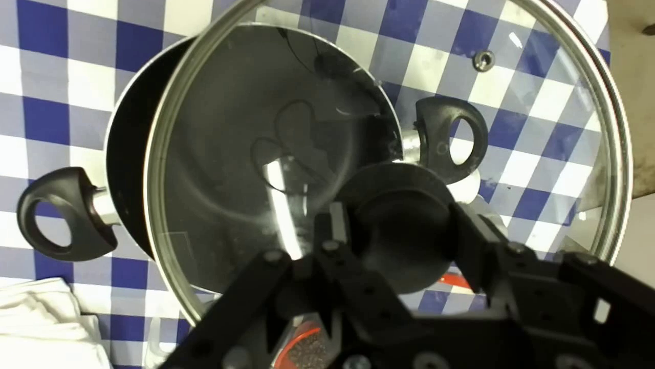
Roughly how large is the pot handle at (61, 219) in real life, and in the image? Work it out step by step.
Real size ≈ 7.4 cm
Opposite edges: (44, 175), (78, 261)
Apparent size = √((78 - 44)² + (261 - 175)²) = 92 px
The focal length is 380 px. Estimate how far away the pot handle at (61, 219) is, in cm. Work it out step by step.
Depth = focal length · real size / apparent size = 380 · 7.4 / 92 = 30.6 cm
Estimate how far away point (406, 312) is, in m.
0.089
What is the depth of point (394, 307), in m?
0.091
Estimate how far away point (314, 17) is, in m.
0.358
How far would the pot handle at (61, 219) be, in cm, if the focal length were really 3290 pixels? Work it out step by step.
Depth = focal length · real size / apparent size = 3290 · 7.4 / 92 = 264.6 cm
